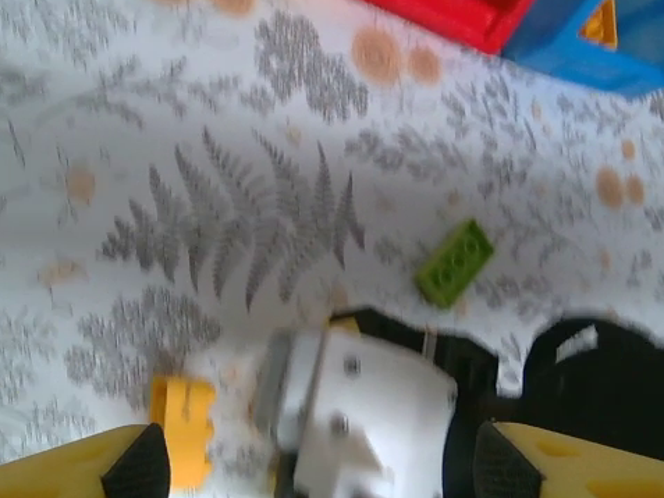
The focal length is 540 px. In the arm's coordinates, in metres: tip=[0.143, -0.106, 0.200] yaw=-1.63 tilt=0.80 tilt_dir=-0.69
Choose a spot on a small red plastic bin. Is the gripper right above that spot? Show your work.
Small red plastic bin: at (478, 11)
Spot straight below the gripper: (113, 381)
Error right in the picture ≈ 0.215 m
Error up in the picture ≈ 0.233 m
Picture right, in the arm's axes = (cos(yaw), sin(yaw)) = (cos(-1.63), sin(-1.63)) = (-0.059, -0.998)
Picture up, in the arm's axes = (-sin(yaw), cos(yaw)) = (0.998, -0.059)
Move = error right * picture right + error up * picture up = 0.215 * (-0.059, -0.998) + 0.233 * (0.998, -0.059) = (0.220, -0.228) m
Target = tip + move = (0.143, -0.106) + (0.220, -0.228) = (0.363, -0.334) m
Distance to move = sqrt(0.220^2 + (-0.228)^2) = 0.317 m
Lined up (within 0.02 m)? 0.317 >= 0.02, so no
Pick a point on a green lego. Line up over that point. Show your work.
Green lego: at (443, 277)
Spot straight below the gripper: (113, 381)
Error right in the picture ≈ 0.204 m
Error up in the picture ≈ 0.058 m
Picture right, in the arm's axes = (cos(yaw), sin(yaw)) = (cos(-1.63), sin(-1.63)) = (-0.059, -0.998)
Picture up, in the arm's axes = (-sin(yaw), cos(yaw)) = (0.998, -0.059)
Move = error right * picture right + error up * picture up = 0.204 * (-0.059, -0.998) + 0.058 * (0.998, -0.059) = (0.046, -0.207) m
Target = tip + move = (0.143, -0.106) + (0.046, -0.207) = (0.189, -0.313) m
Distance to move = sqrt(0.046^2 + (-0.207)^2) = 0.212 m
Lined up before moving (within 0.02 m)? 0.212 >= 0.02, so no
